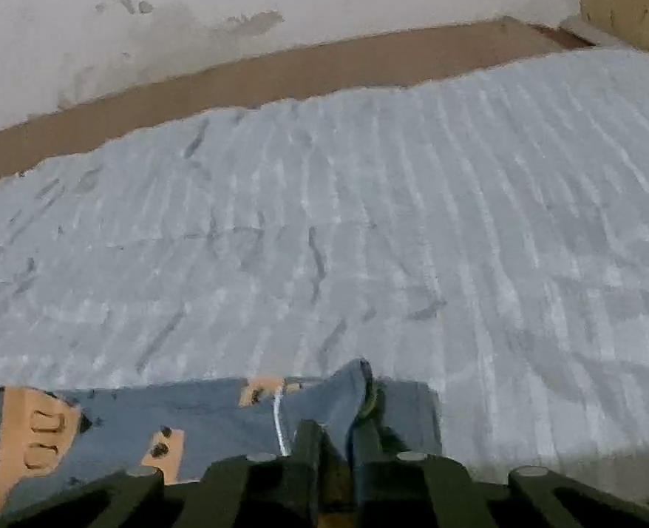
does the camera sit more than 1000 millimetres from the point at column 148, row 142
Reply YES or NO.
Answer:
NO
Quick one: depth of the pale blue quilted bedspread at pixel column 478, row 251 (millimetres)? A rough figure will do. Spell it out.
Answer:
two hundred seventy-six millimetres
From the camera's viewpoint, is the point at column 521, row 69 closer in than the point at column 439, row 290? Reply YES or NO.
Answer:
NO
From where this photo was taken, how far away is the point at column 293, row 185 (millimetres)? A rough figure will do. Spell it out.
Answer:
three hundred eighty-three millimetres
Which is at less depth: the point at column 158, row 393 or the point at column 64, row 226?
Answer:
the point at column 158, row 393
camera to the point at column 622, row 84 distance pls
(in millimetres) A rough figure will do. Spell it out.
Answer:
four hundred fifteen millimetres
